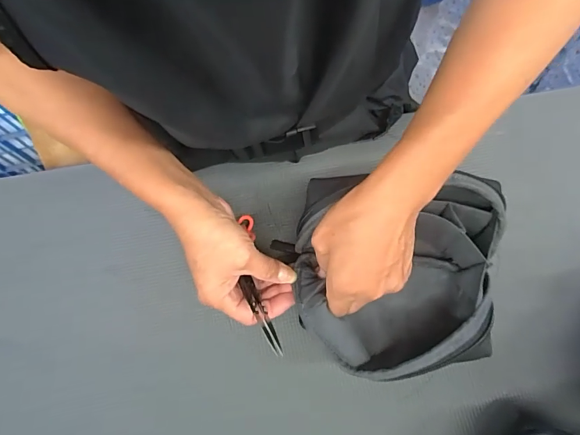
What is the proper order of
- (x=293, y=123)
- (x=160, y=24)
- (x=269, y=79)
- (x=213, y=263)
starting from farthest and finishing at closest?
(x=293, y=123) → (x=213, y=263) → (x=269, y=79) → (x=160, y=24)

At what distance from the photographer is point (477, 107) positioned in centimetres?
22.7

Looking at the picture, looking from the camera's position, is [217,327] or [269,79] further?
[217,327]

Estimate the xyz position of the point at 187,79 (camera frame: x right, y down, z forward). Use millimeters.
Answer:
(-61, -81, 226)

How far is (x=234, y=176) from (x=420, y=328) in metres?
0.224

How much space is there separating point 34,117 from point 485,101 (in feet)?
1.045

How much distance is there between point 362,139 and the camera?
406mm

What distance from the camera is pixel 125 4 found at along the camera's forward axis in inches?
7.01

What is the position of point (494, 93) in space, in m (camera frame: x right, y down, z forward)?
(0.120, -0.072, 0.224)

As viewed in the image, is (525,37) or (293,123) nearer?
(525,37)

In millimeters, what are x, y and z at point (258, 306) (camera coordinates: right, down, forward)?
(-26, 71, 304)

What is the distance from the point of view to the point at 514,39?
211mm

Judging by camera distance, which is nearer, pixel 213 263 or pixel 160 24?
pixel 160 24

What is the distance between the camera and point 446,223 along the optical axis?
1.013 ft

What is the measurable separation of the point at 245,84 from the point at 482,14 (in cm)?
14.8

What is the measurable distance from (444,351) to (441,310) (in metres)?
0.066

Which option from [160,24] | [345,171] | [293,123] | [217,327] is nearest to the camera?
[160,24]

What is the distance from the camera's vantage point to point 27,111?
0.293m

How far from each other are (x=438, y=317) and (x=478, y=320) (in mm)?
52

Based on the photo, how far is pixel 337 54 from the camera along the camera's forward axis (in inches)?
9.07

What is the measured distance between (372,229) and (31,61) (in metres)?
0.219

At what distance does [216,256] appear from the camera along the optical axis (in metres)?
0.286

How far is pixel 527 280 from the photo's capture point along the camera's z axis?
0.387 metres
